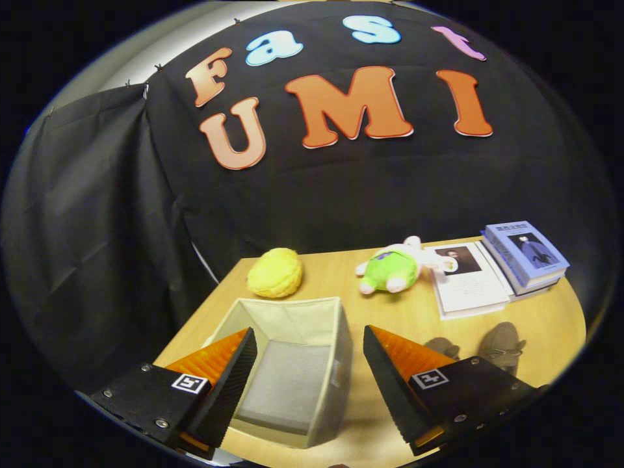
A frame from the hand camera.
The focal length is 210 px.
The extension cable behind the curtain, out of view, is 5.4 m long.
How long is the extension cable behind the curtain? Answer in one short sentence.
The extension cable is 5.4 m long.
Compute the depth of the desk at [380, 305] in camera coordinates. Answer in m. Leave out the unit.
0.451
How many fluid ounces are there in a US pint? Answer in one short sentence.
There are 16 US fluid ounces in a US pint.
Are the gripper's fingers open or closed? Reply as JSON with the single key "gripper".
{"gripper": "open"}
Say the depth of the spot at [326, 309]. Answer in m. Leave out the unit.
0.313
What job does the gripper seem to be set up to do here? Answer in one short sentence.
It seems to be set up to tidy items from the table into a box.
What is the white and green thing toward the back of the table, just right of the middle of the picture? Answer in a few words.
A plush toy
